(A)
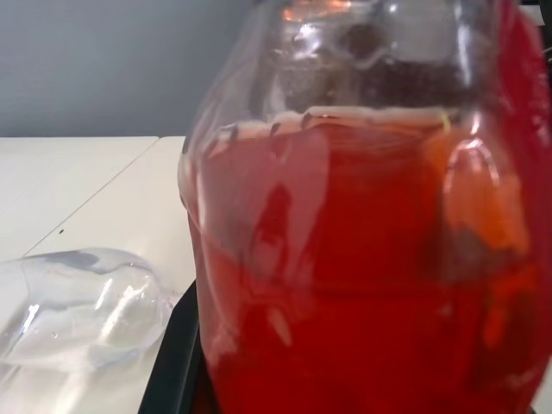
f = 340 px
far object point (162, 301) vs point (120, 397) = point (162, 301)
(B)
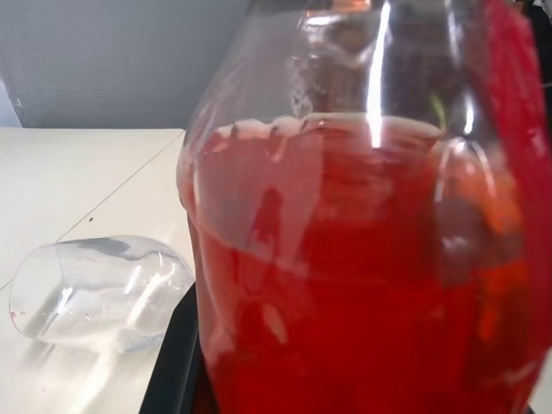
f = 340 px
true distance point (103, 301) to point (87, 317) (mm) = 14
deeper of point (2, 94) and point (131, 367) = point (2, 94)
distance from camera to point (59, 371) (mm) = 198
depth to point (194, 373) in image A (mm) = 61
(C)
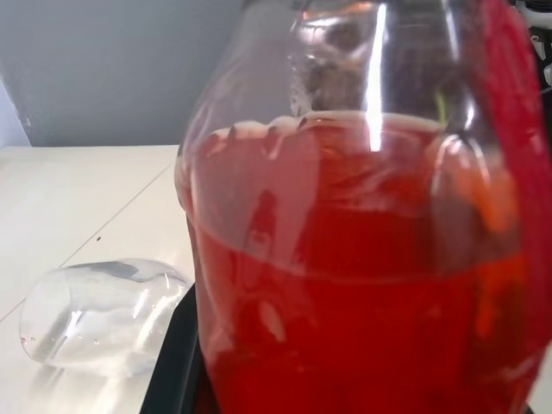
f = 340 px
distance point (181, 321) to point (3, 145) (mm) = 840
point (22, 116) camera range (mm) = 679
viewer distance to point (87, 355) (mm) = 218
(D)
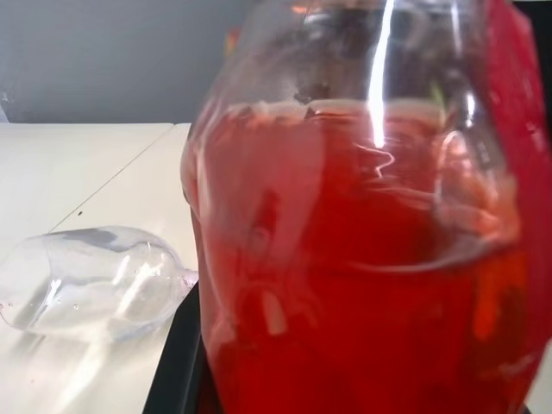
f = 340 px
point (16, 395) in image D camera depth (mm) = 182
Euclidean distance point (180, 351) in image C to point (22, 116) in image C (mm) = 819
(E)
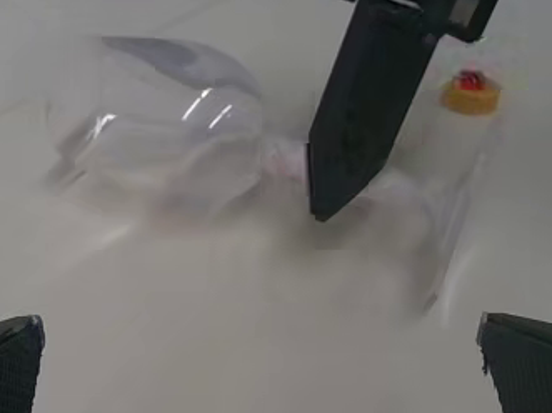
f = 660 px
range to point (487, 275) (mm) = 266
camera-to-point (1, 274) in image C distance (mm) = 317
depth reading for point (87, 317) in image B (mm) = 225
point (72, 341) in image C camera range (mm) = 227
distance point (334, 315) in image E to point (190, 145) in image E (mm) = 99
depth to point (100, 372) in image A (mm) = 195
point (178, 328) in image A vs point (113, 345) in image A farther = point (113, 345) in image A
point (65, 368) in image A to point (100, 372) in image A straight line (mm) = 22
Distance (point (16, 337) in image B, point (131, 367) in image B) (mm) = 88
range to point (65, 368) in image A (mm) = 198
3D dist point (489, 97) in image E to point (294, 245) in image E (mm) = 170
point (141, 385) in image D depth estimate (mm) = 184
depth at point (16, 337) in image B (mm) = 219
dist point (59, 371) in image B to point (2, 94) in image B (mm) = 715
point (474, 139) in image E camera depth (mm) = 354
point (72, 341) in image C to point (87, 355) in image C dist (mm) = 19
